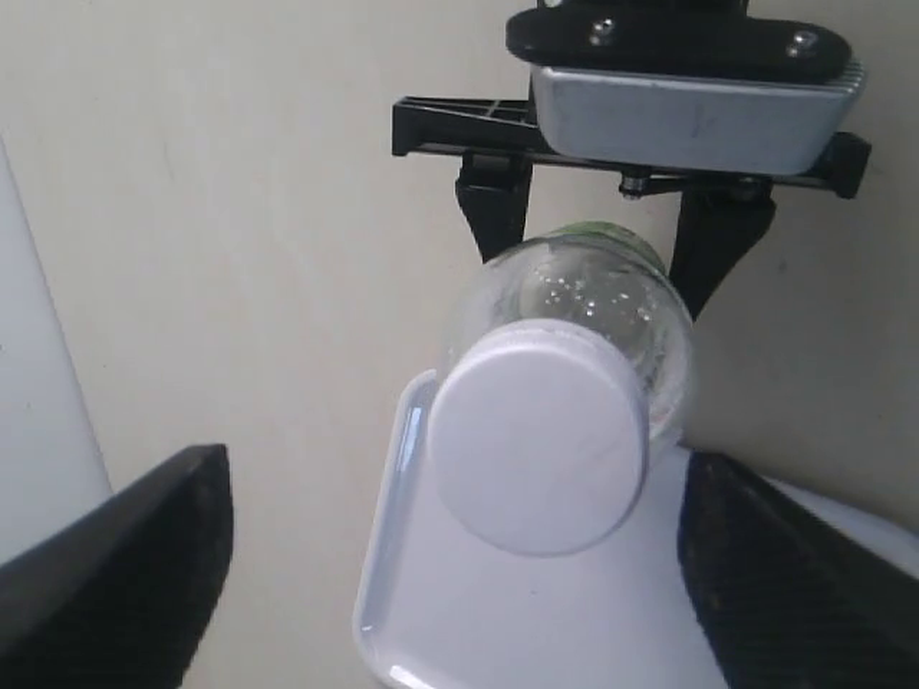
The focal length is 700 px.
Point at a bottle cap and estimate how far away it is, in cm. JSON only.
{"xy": [537, 424], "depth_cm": 12.4}
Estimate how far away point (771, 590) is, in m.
0.091
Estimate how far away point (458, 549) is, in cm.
39.0
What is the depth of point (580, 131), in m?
0.171
